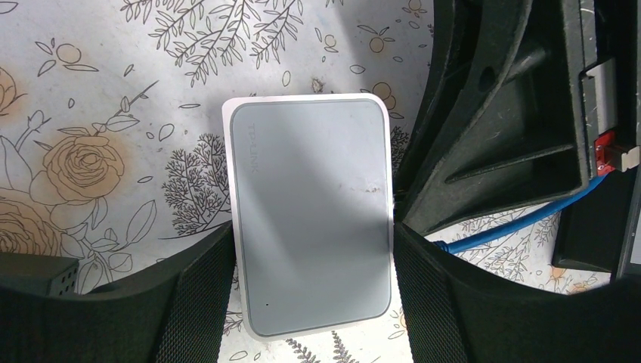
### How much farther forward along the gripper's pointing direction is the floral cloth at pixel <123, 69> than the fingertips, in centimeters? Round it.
4 cm ahead.

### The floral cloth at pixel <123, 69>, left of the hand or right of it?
Looks like left.

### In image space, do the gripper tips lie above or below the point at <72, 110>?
In the shot, the gripper tips are below the point at <72, 110>.

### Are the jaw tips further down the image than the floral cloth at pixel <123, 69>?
Yes.

